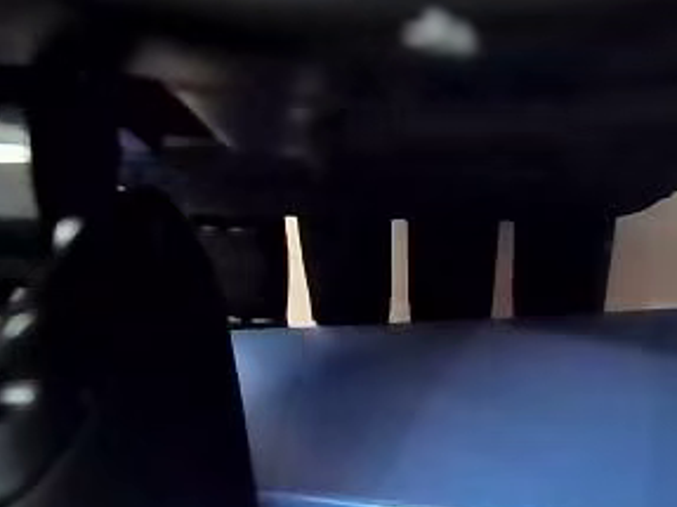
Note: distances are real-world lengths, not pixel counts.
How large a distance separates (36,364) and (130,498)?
14mm

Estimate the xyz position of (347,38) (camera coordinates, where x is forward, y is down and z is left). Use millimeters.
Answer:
(48, -13, -1)

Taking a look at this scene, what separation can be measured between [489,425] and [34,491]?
49 millimetres

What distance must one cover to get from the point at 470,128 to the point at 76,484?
4.1 cm

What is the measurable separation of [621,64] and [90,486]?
48 mm

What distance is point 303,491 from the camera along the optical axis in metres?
0.078

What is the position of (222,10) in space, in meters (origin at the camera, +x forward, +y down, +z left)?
(0.046, -0.014, 0.007)

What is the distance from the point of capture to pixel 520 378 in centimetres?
8.3

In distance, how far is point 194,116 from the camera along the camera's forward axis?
6.5cm

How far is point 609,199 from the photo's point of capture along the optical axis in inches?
3.35

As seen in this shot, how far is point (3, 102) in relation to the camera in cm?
5.2

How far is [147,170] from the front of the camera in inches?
3.24

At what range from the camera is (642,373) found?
77 millimetres

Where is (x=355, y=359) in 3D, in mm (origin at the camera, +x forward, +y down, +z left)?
(99, 15, -2)

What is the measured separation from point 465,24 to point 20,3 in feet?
0.088

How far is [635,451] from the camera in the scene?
0.068m

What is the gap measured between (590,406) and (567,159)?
27 mm

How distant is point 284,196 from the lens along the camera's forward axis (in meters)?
0.084
